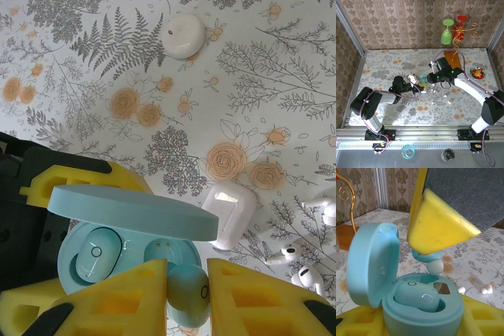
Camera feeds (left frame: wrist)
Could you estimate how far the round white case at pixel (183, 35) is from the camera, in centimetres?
29.2 cm
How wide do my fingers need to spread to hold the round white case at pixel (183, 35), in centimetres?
4.9 cm
